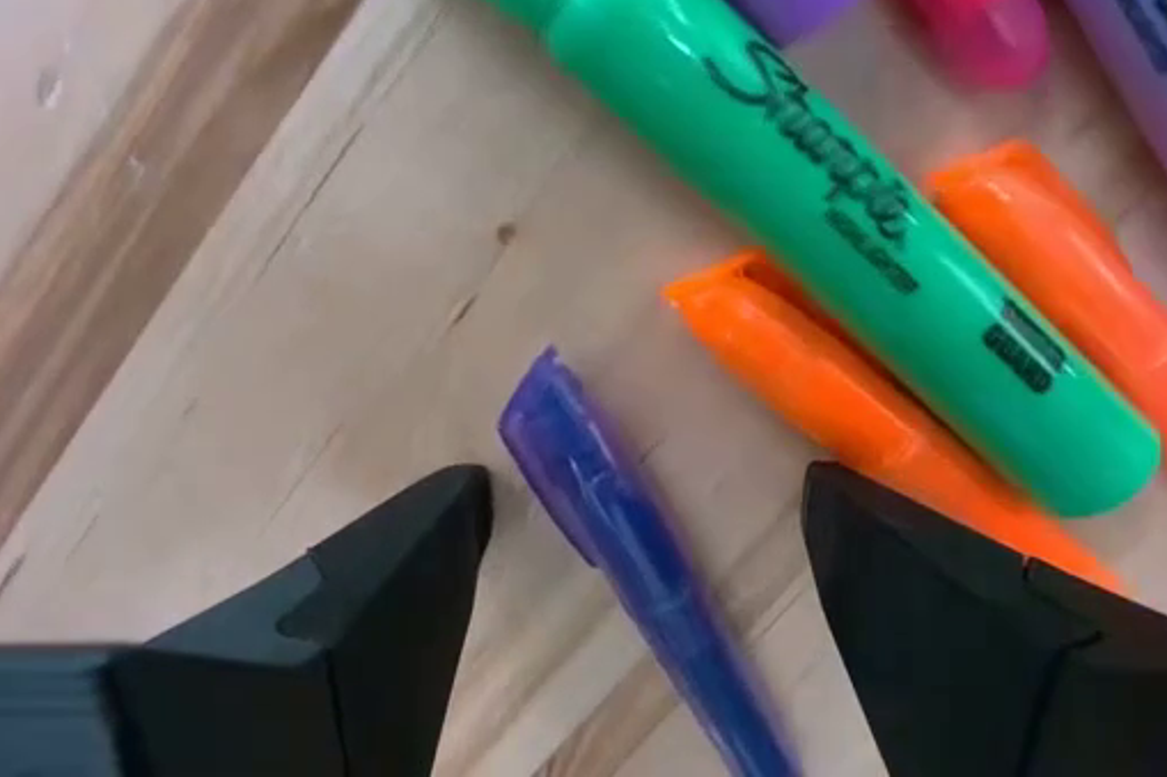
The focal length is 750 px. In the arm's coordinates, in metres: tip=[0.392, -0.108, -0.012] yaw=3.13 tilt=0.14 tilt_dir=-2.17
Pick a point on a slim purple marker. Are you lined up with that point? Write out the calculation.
Slim purple marker: pixel (629, 560)
Going straight down, the gripper lands at: (657, 501)
Gap right in the picture: about -0.007 m
Gap up in the picture: about 0.001 m
Picture right, in the arm's axes = (cos(yaw), sin(yaw)) = (cos(3.13), sin(3.13)) = (-1.000, 0.012)
Picture up, in the arm's axes = (-sin(yaw), cos(yaw)) = (-0.012, -1.000)
Move = gap right * picture right + gap up * picture up = -0.007 * (-1.000, 0.012) + 0.001 * (-0.012, -1.000) = (0.007, -0.001) m
Goal = tip + move = (0.392, -0.108) + (0.007, -0.001) = (0.399, -0.109) m
Length of the move = sqrt(0.007^2 + (-0.001)^2) = 0.007 m
Lined up (within 0.02 m)? 0.007 < 0.02, so yes
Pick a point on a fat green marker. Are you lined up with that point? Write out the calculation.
Fat green marker: pixel (856, 205)
Going straight down, the gripper lands at: (657, 501)
Gap right in the picture: about 0.015 m
Gap up in the picture: about 0.043 m
Picture right, in the arm's axes = (cos(yaw), sin(yaw)) = (cos(3.13), sin(3.13)) = (-1.000, 0.012)
Picture up, in the arm's axes = (-sin(yaw), cos(yaw)) = (-0.012, -1.000)
Move = gap right * picture right + gap up * picture up = 0.015 * (-1.000, 0.012) + 0.043 * (-0.012, -1.000) = (-0.016, -0.043) m
Goal = tip + move = (0.392, -0.108) + (-0.016, -0.043) = (0.376, -0.151) m
Length of the move = sqrt((-0.016)^2 + (-0.043)^2) = 0.046 m
Lined up (within 0.02 m)? 0.046 >= 0.02, so no
